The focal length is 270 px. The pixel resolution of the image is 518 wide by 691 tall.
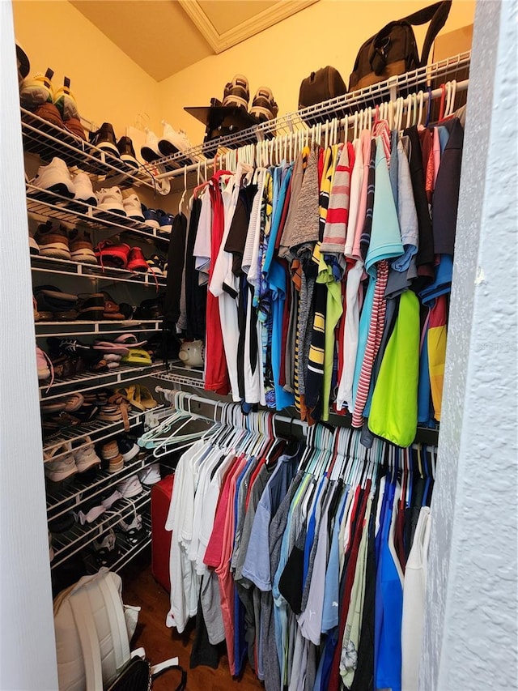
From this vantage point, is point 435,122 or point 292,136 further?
point 292,136

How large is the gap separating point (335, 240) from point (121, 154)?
120 cm

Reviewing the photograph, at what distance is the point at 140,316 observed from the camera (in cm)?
134

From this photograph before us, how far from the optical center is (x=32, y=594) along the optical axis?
0.43 metres

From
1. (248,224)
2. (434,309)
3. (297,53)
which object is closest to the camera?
(434,309)

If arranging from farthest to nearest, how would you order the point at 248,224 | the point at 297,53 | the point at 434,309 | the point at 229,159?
the point at 297,53 → the point at 229,159 → the point at 248,224 → the point at 434,309

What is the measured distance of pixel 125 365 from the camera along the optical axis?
129 centimetres

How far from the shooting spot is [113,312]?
1.17 metres

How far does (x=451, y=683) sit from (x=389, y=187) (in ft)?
2.60

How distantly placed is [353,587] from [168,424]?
97 centimetres

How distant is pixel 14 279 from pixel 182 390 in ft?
4.08

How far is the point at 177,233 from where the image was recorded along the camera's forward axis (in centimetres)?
113

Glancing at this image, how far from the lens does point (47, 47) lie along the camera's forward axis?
1.19 metres

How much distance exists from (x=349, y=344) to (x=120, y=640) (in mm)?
1261

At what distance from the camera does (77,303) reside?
110 centimetres

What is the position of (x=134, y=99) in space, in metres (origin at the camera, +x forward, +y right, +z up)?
(1.56, -0.72, 1.43)

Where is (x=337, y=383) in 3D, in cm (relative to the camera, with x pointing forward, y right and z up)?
(81, 24, -12)

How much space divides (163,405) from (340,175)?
1.31m

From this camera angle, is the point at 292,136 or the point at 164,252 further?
the point at 164,252

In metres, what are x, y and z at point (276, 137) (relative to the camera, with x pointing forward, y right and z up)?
(1.04, 0.07, 0.81)

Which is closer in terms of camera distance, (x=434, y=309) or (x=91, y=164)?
(x=434, y=309)

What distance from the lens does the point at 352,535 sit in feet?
2.39

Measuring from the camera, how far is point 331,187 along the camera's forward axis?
71 centimetres
